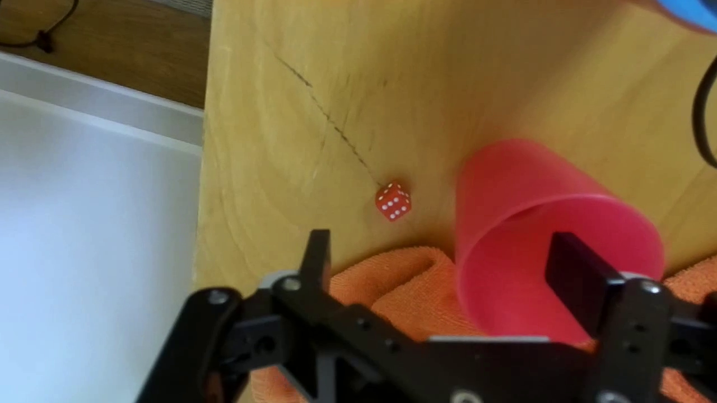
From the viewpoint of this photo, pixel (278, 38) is 20 cm away.
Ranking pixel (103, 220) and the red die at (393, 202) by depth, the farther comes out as pixel (103, 220).
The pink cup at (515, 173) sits 17 cm from the camera.
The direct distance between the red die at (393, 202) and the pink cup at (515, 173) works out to 7 cm.
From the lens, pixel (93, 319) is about 50 cm away.
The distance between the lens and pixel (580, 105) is 21 cm.
